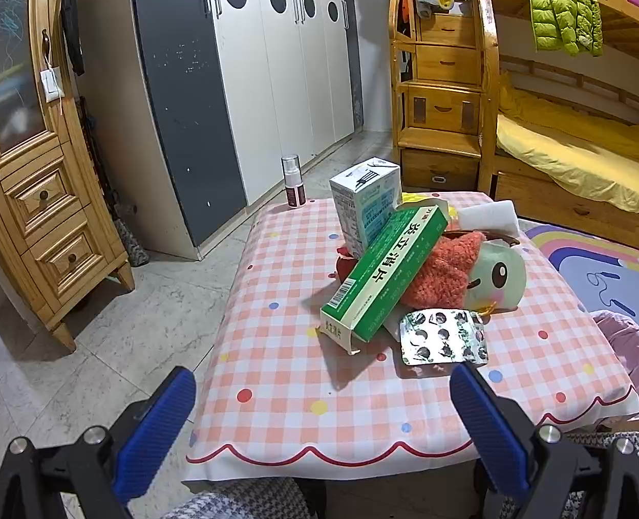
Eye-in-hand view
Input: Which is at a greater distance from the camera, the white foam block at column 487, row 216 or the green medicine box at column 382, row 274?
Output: The white foam block.
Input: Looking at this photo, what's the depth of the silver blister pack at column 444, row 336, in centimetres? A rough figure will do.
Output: Roughly 27 centimetres.
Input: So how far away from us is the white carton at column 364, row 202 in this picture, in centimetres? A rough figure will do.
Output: Roughly 31 centimetres.
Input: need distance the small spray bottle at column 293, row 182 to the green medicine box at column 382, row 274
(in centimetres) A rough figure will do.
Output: Roughly 34 centimetres.
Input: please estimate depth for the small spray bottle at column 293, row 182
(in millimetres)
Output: Roughly 560 millimetres.
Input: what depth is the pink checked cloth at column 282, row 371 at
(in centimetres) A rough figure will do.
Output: Roughly 29 centimetres.
